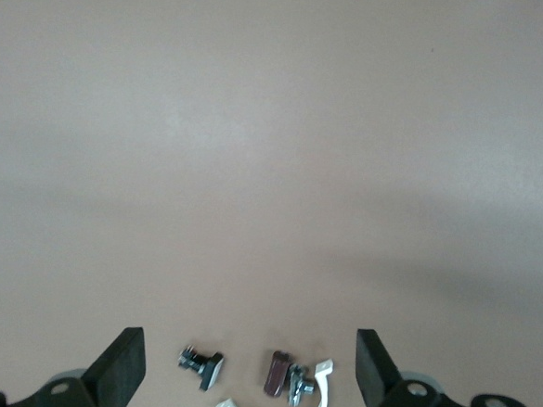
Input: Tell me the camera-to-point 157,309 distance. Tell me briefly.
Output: Maybe 22.0 in.
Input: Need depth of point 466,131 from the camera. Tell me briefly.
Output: I'd estimate 18.8 in.
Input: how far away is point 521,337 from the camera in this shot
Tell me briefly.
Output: That's 19.7 in.
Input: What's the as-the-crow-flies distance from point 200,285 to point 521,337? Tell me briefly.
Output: About 18.5 in.
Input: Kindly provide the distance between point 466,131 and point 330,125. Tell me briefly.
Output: Best guess: 7.1 in.
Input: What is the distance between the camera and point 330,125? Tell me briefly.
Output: 19.6 in, roughly.
